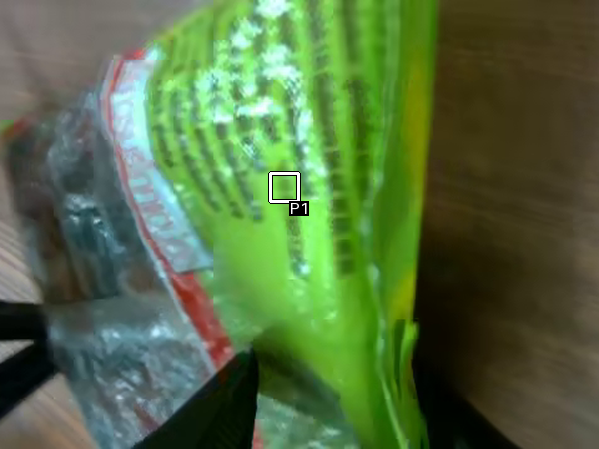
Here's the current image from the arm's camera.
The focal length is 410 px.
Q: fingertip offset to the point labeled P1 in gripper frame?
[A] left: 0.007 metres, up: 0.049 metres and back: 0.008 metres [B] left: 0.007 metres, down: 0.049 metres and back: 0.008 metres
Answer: A
